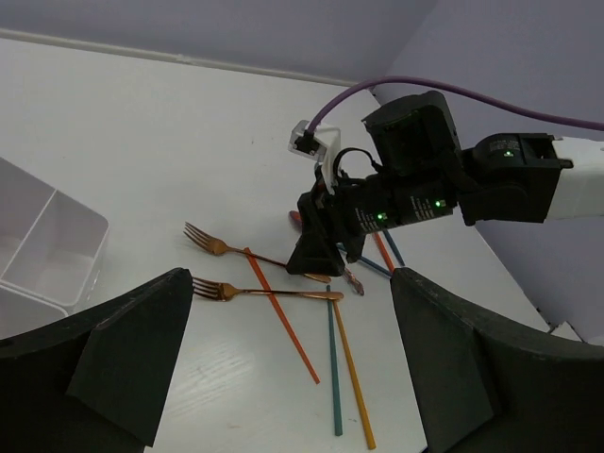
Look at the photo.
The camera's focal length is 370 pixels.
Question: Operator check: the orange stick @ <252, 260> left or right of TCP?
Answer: left

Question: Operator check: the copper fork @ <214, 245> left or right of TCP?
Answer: left

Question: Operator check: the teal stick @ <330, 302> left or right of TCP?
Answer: right

